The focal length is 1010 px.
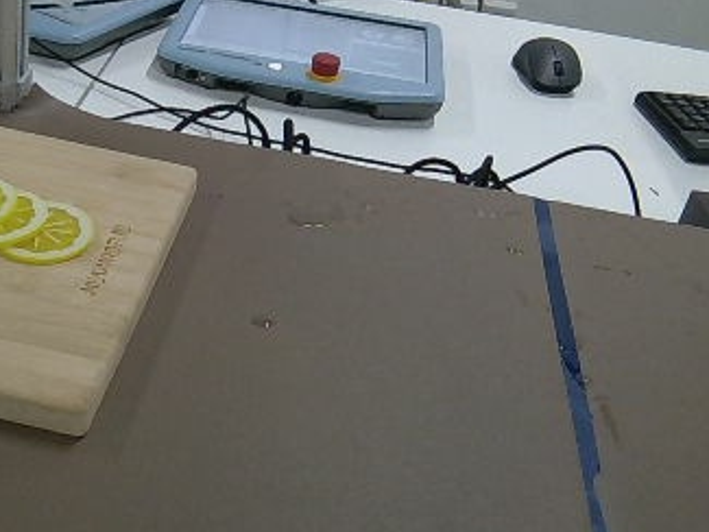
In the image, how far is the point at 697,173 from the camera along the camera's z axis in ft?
3.47

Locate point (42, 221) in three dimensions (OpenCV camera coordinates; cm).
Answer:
(-17.1, -2.4, 54.0)

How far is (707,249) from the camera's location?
71.1cm

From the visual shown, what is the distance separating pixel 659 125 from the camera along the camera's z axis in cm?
113.0

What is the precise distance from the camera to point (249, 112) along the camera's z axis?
2.935ft

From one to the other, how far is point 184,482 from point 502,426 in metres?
0.17

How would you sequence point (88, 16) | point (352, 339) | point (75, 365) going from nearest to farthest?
point (75, 365) → point (352, 339) → point (88, 16)

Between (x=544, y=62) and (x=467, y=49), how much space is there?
3.88 inches

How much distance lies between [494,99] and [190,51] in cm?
33.6

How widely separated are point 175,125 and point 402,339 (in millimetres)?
450

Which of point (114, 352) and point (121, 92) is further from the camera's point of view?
point (121, 92)

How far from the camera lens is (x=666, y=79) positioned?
126.2cm

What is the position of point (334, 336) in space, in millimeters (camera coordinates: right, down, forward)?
(-11, 38, 551)

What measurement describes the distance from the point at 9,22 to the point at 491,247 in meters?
0.35

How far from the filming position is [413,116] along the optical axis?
1.03 meters

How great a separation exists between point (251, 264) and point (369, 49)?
1.857 ft

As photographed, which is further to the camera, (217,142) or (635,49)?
(635,49)

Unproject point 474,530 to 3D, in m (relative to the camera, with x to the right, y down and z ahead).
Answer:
(0.052, 0.116, 0.458)

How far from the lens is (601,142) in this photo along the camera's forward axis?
1078mm

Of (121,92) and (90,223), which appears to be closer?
(90,223)

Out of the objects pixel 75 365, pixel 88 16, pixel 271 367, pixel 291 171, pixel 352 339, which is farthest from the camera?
pixel 88 16

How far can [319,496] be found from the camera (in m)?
0.46

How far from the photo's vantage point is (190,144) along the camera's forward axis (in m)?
0.70
